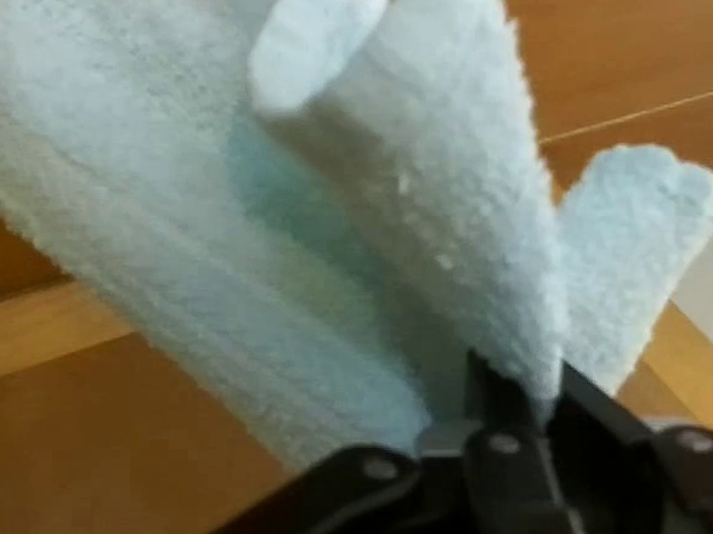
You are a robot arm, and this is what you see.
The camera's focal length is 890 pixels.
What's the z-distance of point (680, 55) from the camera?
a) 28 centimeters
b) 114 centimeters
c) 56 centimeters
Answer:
c)
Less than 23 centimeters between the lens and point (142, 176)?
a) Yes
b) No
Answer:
a)
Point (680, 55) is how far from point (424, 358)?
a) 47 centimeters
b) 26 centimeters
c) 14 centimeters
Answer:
a)
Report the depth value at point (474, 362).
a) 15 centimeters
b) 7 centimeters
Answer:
a)
